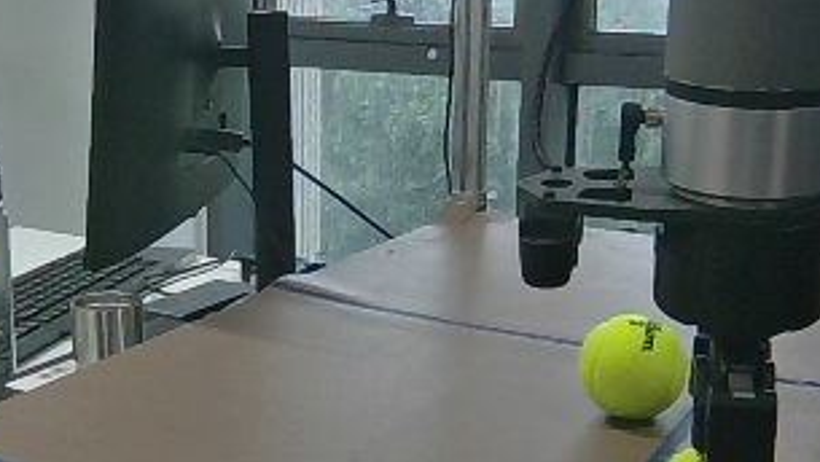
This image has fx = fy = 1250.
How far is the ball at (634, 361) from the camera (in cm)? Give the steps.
Actual span ≈ 6.4 cm
Edges: (634, 315), (634, 417)
Span in pixels = 417 - 315 = 102 px
Distance = focal length * actual span / span in pixels = 1250 * 6.4 / 102 = 78.4 cm
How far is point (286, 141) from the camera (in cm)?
124.7
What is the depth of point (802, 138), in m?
0.488
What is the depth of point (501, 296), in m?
1.091
